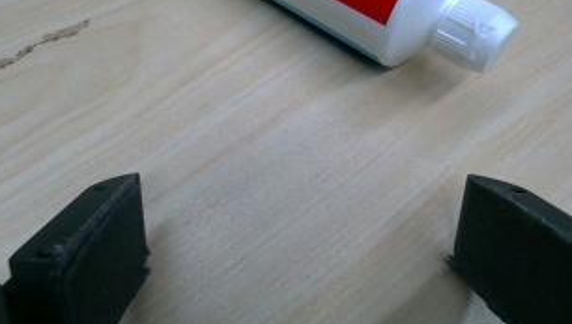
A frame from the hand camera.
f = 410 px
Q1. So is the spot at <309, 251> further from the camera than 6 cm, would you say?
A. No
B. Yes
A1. B

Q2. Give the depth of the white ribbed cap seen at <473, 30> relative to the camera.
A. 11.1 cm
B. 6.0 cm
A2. A

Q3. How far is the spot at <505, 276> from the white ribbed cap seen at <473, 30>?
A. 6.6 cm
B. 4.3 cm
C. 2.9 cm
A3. A

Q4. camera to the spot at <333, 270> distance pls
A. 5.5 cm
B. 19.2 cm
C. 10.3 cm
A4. C

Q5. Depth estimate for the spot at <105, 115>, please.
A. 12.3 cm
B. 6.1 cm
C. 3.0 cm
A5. A

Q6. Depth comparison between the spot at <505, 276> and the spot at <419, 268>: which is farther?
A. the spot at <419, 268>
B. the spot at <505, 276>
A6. A

